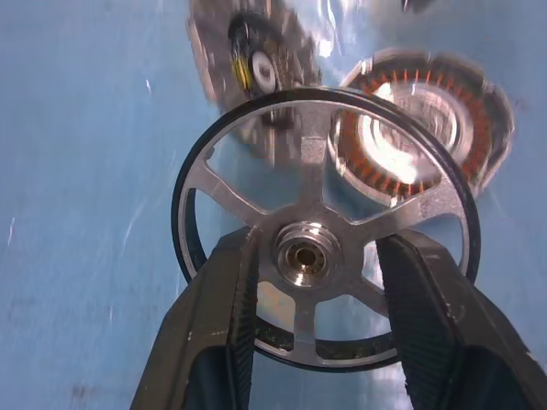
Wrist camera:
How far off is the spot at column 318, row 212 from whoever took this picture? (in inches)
4
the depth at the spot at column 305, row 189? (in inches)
4
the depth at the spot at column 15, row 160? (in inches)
10
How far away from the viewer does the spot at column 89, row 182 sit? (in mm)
244
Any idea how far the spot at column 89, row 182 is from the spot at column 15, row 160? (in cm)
7
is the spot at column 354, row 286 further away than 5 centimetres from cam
Yes
